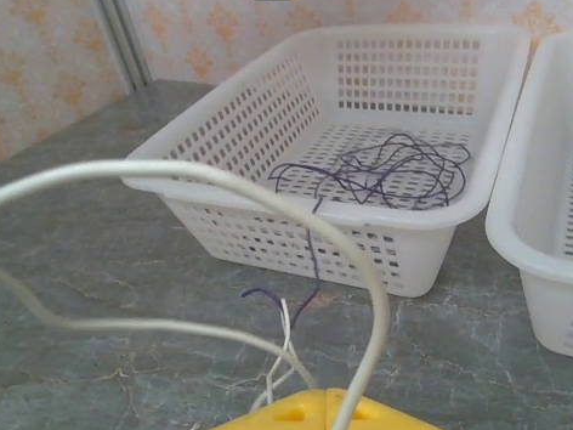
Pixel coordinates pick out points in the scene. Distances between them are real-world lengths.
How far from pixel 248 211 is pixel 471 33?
336 millimetres

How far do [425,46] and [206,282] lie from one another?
347 millimetres

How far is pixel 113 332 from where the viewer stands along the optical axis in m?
0.375

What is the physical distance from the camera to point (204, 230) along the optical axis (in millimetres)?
376

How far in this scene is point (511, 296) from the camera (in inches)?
12.81

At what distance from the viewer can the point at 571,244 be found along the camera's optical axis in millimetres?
346

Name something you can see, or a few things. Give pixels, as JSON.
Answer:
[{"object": "white cable", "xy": [177, 171]}, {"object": "dark cable", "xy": [313, 256]}]

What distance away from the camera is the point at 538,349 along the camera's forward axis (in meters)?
0.288

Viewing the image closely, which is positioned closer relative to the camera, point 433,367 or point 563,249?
point 433,367

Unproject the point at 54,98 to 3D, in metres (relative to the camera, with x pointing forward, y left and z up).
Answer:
(0.777, 0.361, 0.180)

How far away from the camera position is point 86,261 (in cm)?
45.7

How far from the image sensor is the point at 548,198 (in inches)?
14.39

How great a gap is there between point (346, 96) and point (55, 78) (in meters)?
0.473

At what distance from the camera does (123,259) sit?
44.9 centimetres

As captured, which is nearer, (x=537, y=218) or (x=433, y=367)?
(x=433, y=367)

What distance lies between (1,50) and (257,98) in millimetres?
437

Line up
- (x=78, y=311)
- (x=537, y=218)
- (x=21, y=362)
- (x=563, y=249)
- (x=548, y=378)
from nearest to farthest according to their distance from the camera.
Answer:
1. (x=548, y=378)
2. (x=537, y=218)
3. (x=563, y=249)
4. (x=21, y=362)
5. (x=78, y=311)

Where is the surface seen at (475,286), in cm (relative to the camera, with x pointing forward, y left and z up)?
(34.1, -14.0, -5.3)
